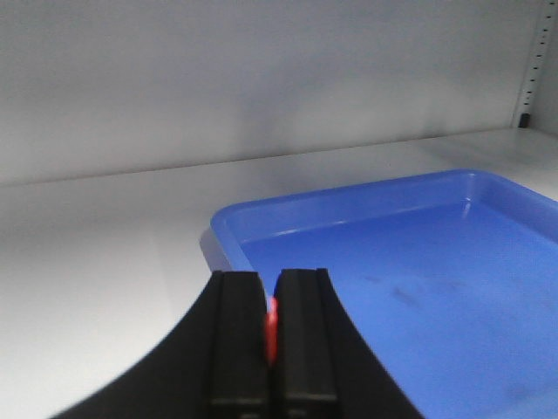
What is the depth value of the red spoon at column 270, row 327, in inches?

approx. 3.6 inches

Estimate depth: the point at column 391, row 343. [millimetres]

approx. 286 millimetres

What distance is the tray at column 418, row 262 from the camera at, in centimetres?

approx. 37.2 centimetres

